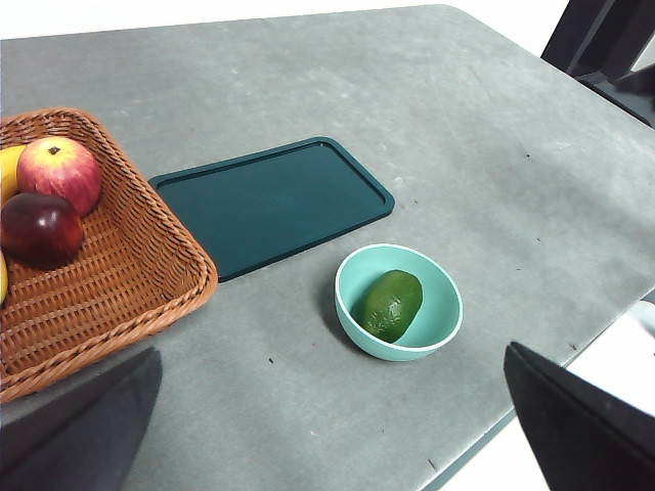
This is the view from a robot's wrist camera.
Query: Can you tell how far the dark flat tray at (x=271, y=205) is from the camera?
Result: Looking through the camera, the dark flat tray at (x=271, y=205) is about 54.7 centimetres away.
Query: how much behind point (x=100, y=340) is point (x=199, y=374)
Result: In this image, point (x=199, y=374) is behind point (x=100, y=340) by roughly 6.3 centimetres.
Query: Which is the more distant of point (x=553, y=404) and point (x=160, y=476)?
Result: Checking point (x=553, y=404) against point (x=160, y=476), the farther from the camera turns out to be point (x=160, y=476).
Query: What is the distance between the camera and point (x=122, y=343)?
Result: In this image, the depth of point (x=122, y=343) is roughly 33.6 centimetres.
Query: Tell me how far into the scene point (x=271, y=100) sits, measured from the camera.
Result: Seen from the camera, point (x=271, y=100) lies at a depth of 70.3 centimetres.
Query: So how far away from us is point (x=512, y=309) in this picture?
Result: Point (x=512, y=309) sits 51.7 centimetres from the camera.
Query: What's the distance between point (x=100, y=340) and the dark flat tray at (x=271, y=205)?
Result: The distance from point (x=100, y=340) to the dark flat tray at (x=271, y=205) is 26.3 centimetres.
